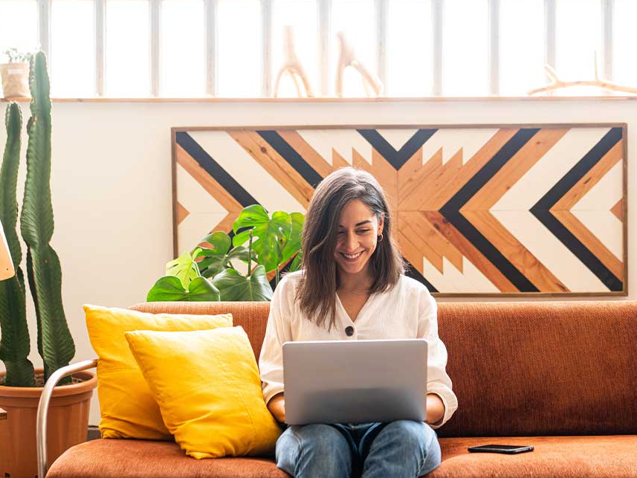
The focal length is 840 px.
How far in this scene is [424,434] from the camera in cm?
203

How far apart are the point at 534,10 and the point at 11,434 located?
123 inches

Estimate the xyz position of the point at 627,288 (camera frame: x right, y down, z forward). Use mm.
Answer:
(1440, 229, 3849)

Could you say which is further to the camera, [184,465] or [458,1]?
[458,1]

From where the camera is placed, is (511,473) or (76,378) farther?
(76,378)

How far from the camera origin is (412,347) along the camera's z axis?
193 cm

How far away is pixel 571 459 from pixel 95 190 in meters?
2.68

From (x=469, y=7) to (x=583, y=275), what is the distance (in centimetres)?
146

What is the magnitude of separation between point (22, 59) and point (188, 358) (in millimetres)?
2404

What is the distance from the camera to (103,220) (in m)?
4.03

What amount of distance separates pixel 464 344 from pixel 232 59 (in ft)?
7.47

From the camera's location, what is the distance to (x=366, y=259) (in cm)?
228

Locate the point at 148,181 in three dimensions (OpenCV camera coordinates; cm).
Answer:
(-81, -27, 402)

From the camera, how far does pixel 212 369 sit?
2282 mm

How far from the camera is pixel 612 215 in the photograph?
3845 mm

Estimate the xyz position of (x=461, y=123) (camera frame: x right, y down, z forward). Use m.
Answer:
(0.67, -0.55, 3.91)

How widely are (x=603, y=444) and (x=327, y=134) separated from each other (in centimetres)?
211

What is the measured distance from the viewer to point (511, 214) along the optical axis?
3.90 m

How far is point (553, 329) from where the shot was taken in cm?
256

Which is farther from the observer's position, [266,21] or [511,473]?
[266,21]

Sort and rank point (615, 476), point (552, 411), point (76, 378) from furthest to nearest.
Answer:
point (76, 378) → point (552, 411) → point (615, 476)

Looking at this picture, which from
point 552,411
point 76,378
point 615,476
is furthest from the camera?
point 76,378

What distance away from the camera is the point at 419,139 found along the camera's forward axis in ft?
12.8
